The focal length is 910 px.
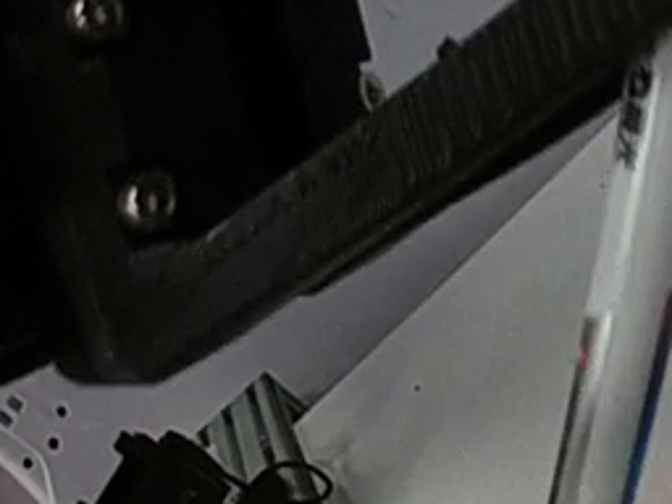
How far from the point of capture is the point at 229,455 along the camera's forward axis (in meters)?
0.72

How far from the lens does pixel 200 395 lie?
2.441ft

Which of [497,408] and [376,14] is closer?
[497,408]

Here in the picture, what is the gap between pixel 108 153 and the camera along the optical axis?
0.10 meters

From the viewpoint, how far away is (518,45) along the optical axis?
0.258 ft

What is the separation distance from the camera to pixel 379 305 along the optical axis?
2.378ft

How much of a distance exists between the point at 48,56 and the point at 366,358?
24.82 inches

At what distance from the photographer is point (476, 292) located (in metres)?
0.67

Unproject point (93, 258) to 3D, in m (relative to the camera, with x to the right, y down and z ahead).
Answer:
(-0.027, 0.001, 0.099)

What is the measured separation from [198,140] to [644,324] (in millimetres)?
54

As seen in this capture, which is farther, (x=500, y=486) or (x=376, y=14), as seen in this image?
(x=376, y=14)

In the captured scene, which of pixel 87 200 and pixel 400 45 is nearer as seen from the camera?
pixel 87 200

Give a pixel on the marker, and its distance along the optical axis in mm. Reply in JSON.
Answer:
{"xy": [639, 245], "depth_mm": 84}

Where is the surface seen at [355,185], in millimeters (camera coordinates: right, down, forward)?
(2, -7, 88)

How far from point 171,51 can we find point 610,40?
51mm

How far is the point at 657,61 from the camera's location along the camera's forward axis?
77 millimetres

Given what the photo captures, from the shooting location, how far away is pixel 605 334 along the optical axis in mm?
89

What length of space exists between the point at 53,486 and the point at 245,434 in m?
0.25
